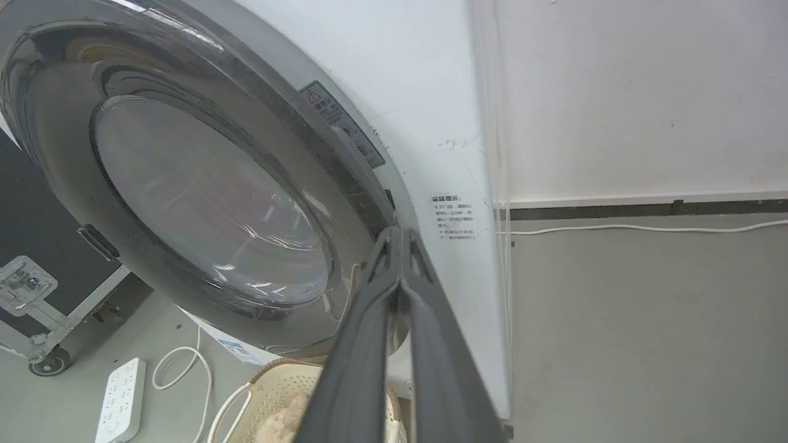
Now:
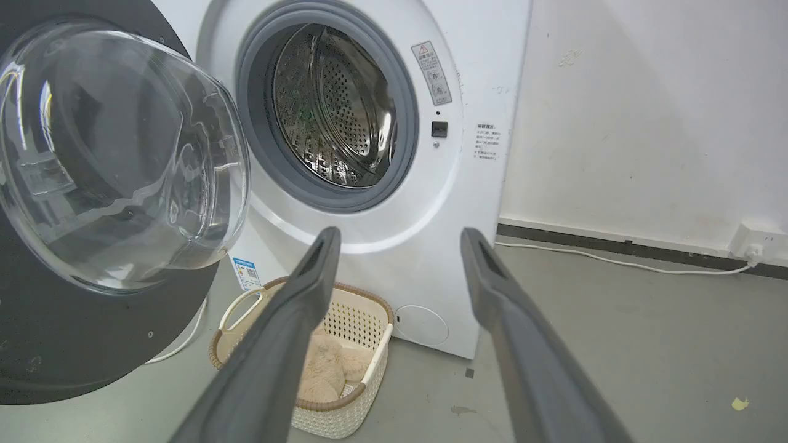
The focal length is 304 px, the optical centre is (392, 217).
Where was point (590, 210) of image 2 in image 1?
[624, 174]
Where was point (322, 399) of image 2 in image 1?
out of view
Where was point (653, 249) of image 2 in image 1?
[711, 204]
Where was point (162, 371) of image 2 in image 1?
out of view
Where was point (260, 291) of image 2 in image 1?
[247, 389]
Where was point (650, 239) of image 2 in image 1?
[706, 192]
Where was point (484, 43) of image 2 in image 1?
[401, 75]
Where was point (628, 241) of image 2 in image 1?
[678, 201]
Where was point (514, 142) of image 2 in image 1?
[511, 114]
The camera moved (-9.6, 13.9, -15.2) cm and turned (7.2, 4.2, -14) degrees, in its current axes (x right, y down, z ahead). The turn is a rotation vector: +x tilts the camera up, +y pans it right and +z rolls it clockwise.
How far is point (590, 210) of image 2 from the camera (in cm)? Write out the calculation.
Same point in image 1: (624, 174)
Lens distortion: small
Without the rotation = (624, 174) rotated by (-7.2, -4.2, 14) degrees = (590, 265)
Disparity in y = 265 - 210 = 55 px
Pixels from centre = 265 - 217 = 48 px
Depth = (focal length * move down - pixels from centre * move ahead) / disparity = (304 * 13.9 - 48 * (-15.2)) / 55 = (4225.6 - (-729.6)) / 55 = 4955.2 / 55 = 90.1 cm
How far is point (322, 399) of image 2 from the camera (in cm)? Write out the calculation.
Same point in image 1: out of view, so can't triangulate
Depth ~ 47.7 cm
